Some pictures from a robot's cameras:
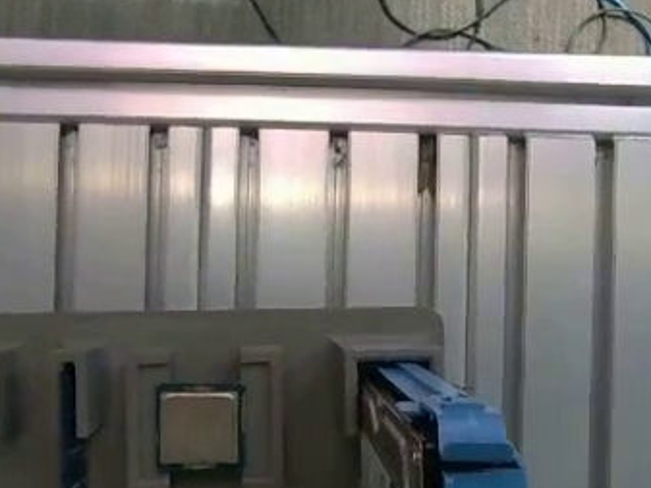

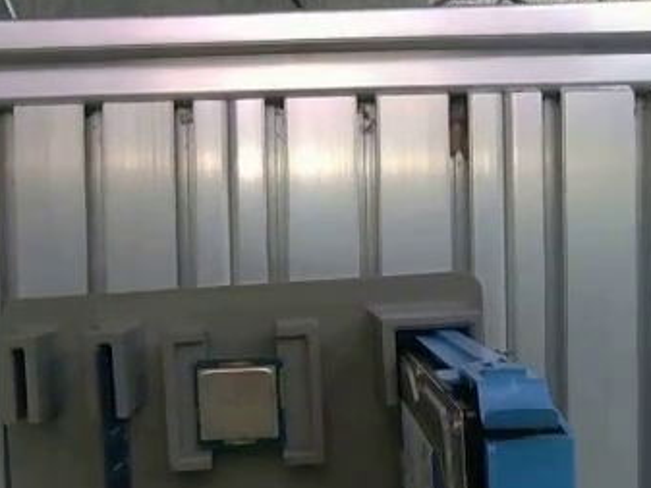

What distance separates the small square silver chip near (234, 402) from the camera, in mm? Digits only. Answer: 315
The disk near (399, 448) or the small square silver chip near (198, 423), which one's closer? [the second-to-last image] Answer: disk
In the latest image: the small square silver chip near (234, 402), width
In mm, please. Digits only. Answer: 34
